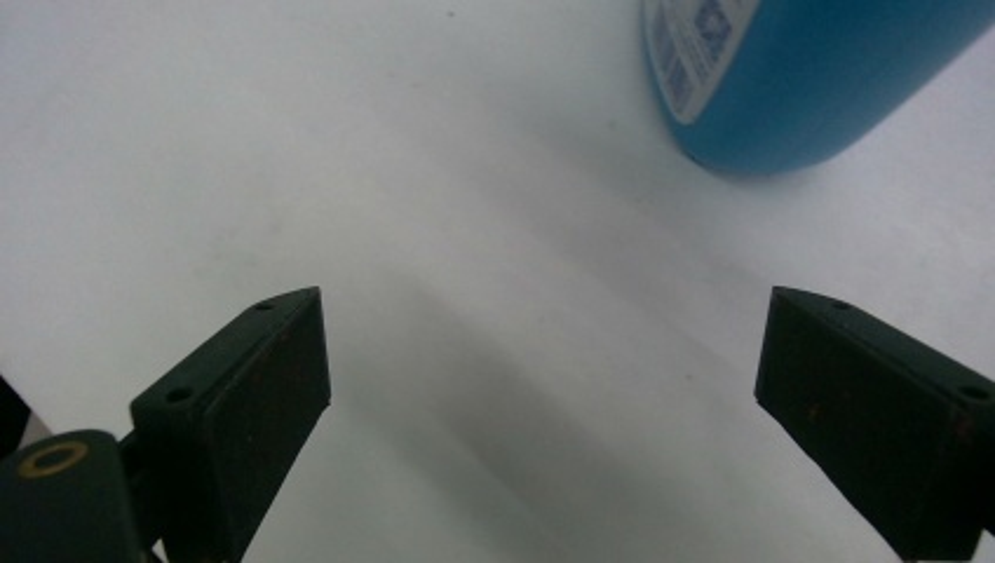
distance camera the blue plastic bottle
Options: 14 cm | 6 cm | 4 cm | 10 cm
10 cm
